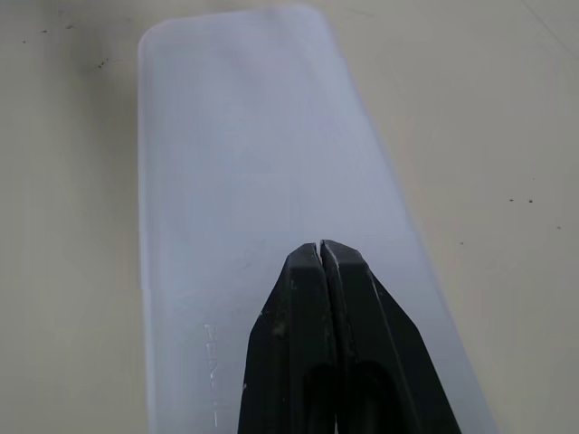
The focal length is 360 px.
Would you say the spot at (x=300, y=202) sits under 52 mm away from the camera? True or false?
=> False.
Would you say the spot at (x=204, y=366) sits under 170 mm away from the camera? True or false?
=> True.
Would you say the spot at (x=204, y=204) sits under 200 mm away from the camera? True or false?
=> True.
